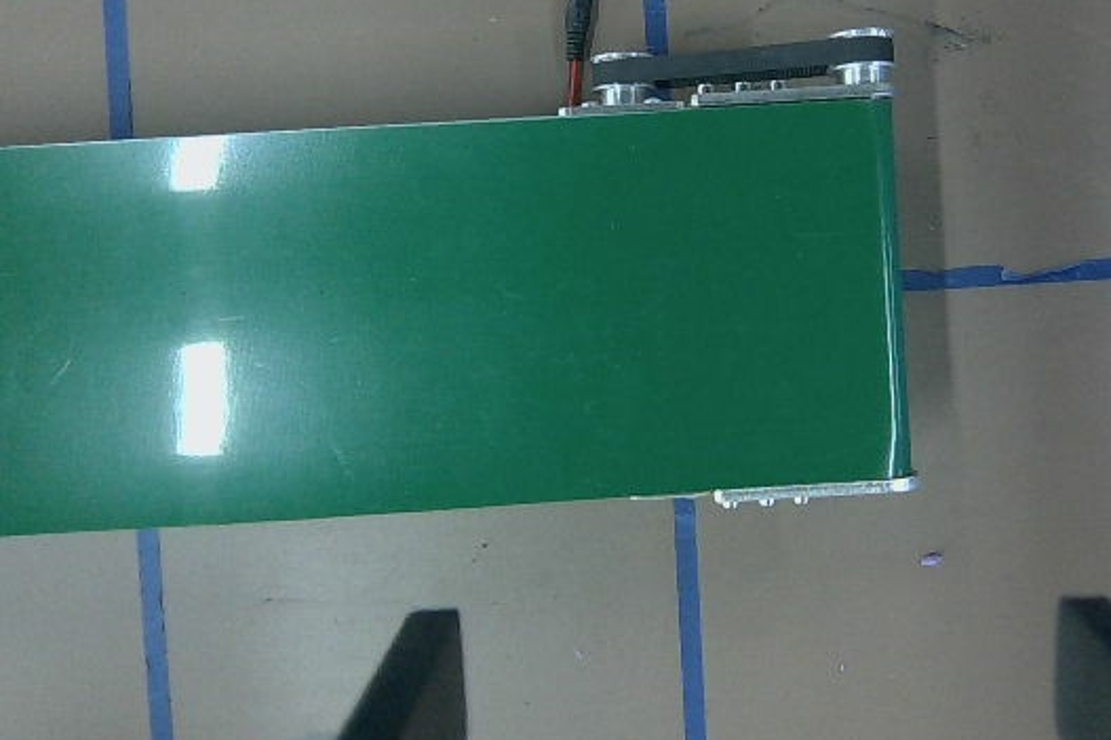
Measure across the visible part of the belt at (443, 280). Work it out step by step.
Physical size ≈ 14.9 cm
Opposite edges: (435, 125), (456, 506)
Size in pixels = √((456 − 435)² + (506 − 125)²) = 382 px
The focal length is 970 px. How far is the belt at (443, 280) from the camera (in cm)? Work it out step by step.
Depth = focal length × physical size ÷ size in pixels = 970 × 14.9 ÷ 382 = 37.8 cm
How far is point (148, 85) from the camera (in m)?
0.439
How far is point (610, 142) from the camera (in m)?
0.381
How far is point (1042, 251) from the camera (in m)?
0.459
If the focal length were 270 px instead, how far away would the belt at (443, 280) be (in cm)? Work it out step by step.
Depth = focal length × physical size ÷ size in pixels = 270 × 14.9 ÷ 382 = 10.5 cm
